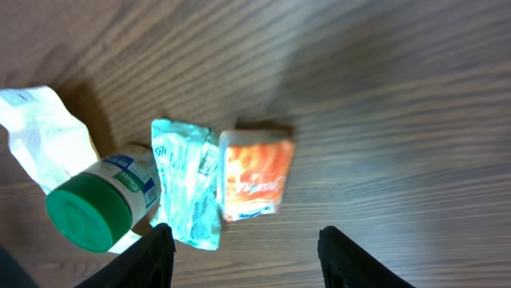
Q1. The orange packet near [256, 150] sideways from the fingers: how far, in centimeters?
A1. 0.2 to the right

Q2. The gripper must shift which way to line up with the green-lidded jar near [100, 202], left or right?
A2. left

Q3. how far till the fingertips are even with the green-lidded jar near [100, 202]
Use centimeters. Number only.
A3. 8.9

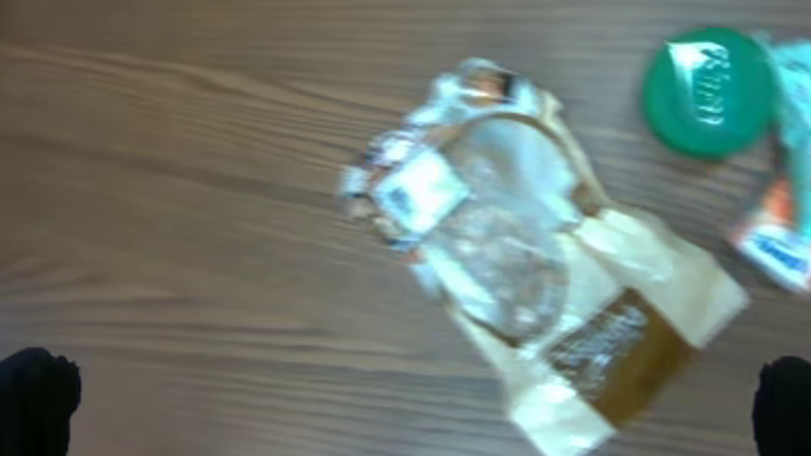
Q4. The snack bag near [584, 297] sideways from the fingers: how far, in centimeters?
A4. 8.8 to the right

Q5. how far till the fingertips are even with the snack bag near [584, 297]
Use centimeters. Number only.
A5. 25.4

